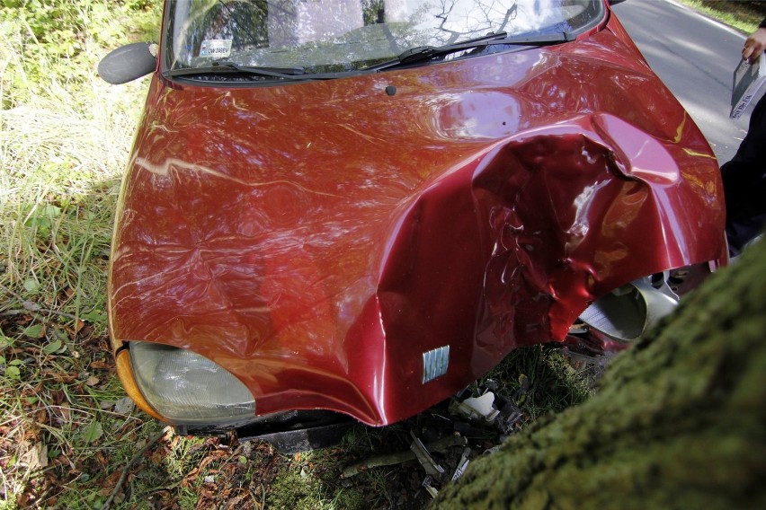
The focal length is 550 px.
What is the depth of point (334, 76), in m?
1.36
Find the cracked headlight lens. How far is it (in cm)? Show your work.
Pixel: (189, 386)
Endpoints: (130, 359), (253, 416)
Size in pixels = √((253 − 130)² + (416 − 359)²) = 136 px
Physical size ≈ 26.8 cm
Depth = focal length × physical size / size in pixels = 550 × 26.8 / 136 = 108.4 cm
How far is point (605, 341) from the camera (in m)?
1.26
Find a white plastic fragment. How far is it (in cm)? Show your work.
Pixel: (477, 408)
Endpoints: (450, 408), (499, 411)
Size in pixels = √((499 − 450)² + (411 − 408)²) = 49 px
Physical size ≈ 11.8 cm
Depth = focal length × physical size / size in pixels = 550 × 11.8 / 49 = 132.4 cm
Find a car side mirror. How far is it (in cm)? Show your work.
Pixel: (129, 63)
Endpoints: (98, 74), (157, 49)
Size in pixels = √((157 − 98)² + (74 − 49)²) = 64 px
Physical size ≈ 19.2 cm
Depth = focal length × physical size / size in pixels = 550 × 19.2 / 64 = 165.0 cm
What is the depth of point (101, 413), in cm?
160.2
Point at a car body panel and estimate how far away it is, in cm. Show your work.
Pixel: (405, 219)
Endpoints: (113, 273), (711, 161)
Size in pixels = √((711 − 113)² + (273 − 161)²) = 608 px
Physical size ≈ 126.8 cm
Depth = focal length × physical size / size in pixels = 550 × 126.8 / 608 = 114.7 cm
